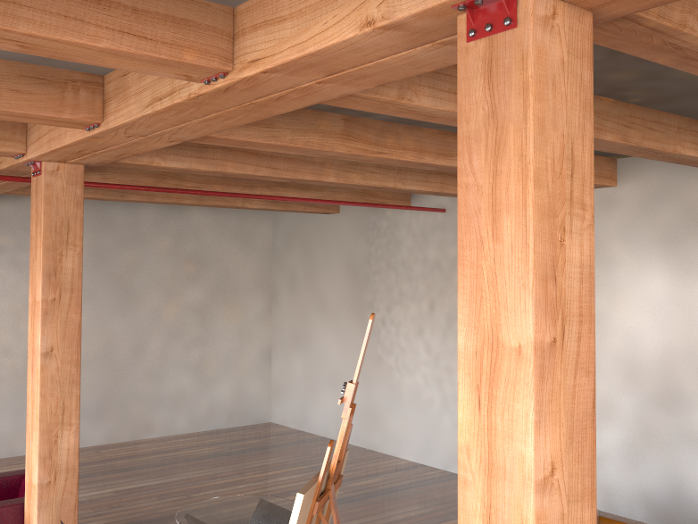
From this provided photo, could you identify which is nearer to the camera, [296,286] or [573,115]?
[573,115]

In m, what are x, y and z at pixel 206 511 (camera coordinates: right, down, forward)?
(-0.82, 1.43, 4.60)

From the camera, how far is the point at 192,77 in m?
3.38

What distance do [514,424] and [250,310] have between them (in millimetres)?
10054

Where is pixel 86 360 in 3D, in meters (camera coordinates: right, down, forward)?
(-3.46, 1.29, 10.55)

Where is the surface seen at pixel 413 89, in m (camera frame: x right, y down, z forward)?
(0.32, -0.85, 3.88)

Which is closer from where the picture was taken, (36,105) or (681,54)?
(681,54)

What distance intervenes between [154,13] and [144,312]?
331 inches

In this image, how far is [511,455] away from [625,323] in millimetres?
5580

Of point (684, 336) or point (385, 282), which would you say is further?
point (385, 282)

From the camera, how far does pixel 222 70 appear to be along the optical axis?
3.26 m

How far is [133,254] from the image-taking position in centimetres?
1095

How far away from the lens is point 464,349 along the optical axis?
2.36 metres

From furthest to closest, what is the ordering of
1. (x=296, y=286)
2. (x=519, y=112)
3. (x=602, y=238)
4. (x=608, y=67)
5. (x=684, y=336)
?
(x=296, y=286), (x=602, y=238), (x=684, y=336), (x=608, y=67), (x=519, y=112)

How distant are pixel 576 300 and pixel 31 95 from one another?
125 inches

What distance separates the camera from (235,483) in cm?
871

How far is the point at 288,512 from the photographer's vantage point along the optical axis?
4.57 metres

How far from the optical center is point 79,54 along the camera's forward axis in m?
3.05

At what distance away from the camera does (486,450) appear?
2.29 m

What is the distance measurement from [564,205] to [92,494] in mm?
7315

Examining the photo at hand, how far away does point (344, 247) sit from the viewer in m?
10.9

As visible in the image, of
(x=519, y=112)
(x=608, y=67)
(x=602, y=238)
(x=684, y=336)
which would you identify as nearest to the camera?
(x=519, y=112)

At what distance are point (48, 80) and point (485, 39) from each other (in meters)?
2.81
